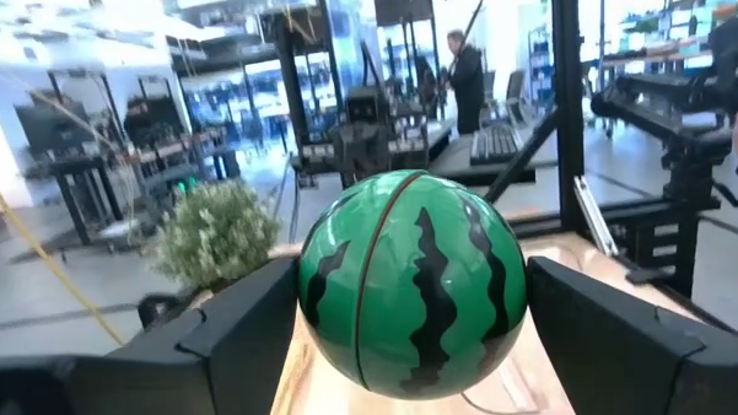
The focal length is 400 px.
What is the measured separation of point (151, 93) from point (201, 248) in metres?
4.384

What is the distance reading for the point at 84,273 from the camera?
328.5 cm

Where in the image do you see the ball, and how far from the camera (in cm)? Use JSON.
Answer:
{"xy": [413, 280], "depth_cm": 8.7}

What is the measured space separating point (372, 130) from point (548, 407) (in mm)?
377

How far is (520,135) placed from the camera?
123.3 centimetres

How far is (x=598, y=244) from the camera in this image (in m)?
0.648

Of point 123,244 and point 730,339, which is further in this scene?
point 123,244

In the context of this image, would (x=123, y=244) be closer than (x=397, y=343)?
No

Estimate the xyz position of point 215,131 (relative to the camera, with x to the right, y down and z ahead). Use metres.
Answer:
(-1.756, -0.865, 4.597)

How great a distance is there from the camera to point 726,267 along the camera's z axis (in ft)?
6.250

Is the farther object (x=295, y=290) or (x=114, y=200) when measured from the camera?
(x=114, y=200)

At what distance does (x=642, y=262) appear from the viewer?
2.422ft

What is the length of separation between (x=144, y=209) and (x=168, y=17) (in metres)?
2.060

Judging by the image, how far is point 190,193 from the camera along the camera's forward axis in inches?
23.20

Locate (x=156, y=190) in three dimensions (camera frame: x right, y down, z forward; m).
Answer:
(-2.132, -0.167, 4.038)

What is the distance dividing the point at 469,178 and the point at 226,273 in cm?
69.1

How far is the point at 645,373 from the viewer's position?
0.065 m

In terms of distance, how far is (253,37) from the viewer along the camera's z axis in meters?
4.418
